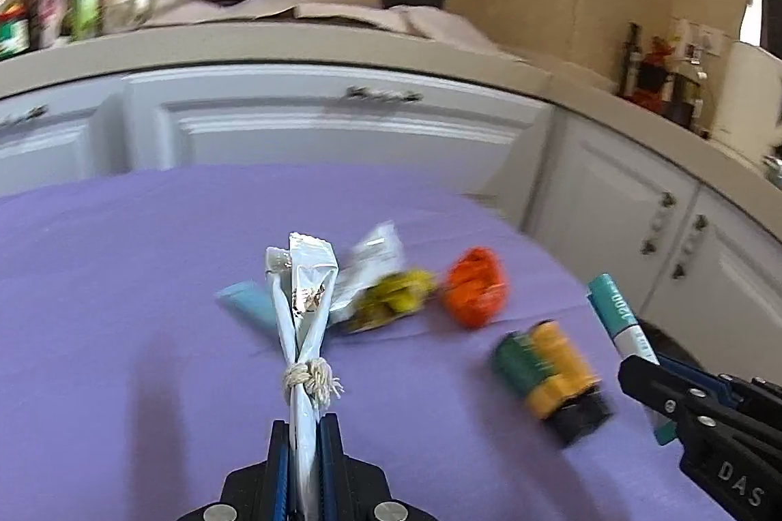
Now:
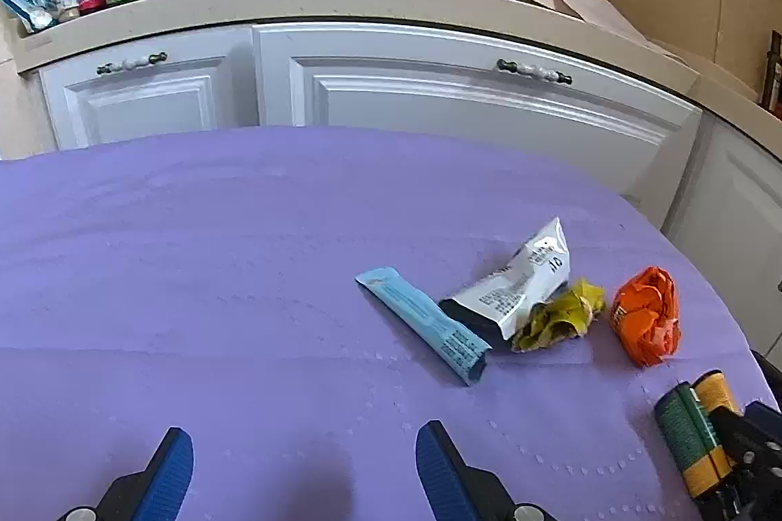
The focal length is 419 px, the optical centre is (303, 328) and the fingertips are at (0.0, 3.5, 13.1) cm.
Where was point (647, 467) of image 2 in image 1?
[487, 405]
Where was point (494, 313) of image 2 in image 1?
[331, 304]
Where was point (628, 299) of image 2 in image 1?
[457, 276]
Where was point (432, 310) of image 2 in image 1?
[278, 309]
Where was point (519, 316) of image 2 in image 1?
[354, 303]
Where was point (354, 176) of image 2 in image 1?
[214, 210]
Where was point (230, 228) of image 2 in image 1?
[110, 265]
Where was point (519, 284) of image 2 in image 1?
[353, 277]
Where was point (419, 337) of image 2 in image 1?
[266, 333]
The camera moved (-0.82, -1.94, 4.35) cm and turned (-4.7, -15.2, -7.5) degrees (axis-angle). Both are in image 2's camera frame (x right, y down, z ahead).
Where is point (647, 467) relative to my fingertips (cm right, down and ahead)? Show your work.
In image 1: (487, 405)
Lens distortion: too large to triangulate
Estimated depth: about 12.8 cm
Right of the camera: about 14.9 cm
Down from the camera: about 6.0 cm
From the fingertips = (right, down, depth) - fingertips = (14.9, 6.0, 12.8) - (0.0, 3.5, 13.1) = (14.9, 2.5, -0.3) cm
Would the fingertips close on that exact spot? no
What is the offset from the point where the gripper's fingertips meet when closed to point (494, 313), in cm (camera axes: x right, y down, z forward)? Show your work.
In image 1: (331, 304)
Lens distortion: too large to triangulate
Estimated depth: about 16.7 cm
Right of the camera: about 8.2 cm
Down from the camera: about -0.7 cm
From the fingertips = (right, down, depth) - fingertips = (8.2, -0.7, 16.7) - (0.0, 3.5, 13.1) = (8.2, -4.2, 3.6) cm
Would the fingertips close on that exact spot? no
